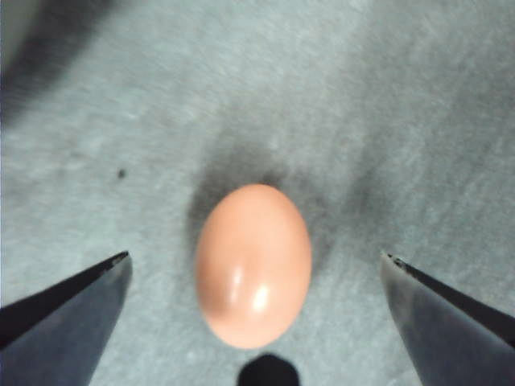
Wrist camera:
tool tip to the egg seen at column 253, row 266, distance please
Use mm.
About 15 mm.

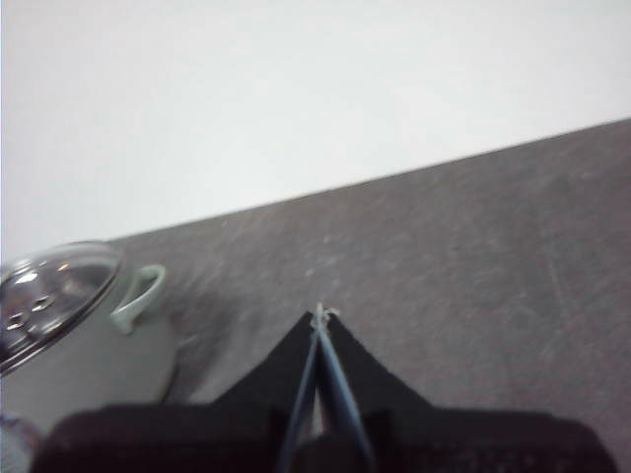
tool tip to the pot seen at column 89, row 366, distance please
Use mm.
About 288 mm.

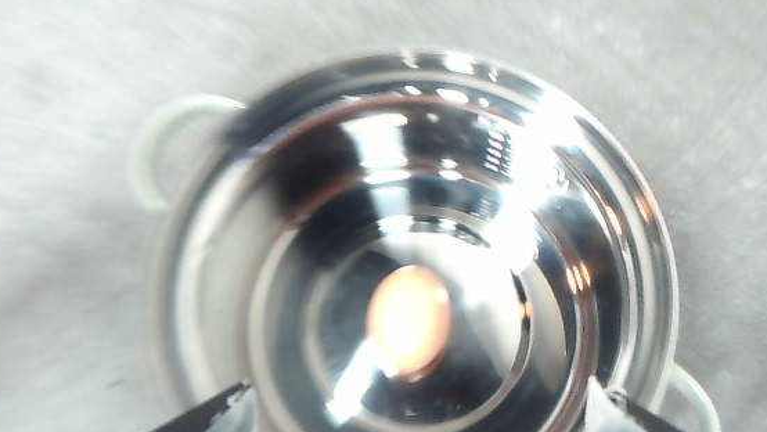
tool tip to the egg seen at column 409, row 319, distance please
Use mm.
About 224 mm.

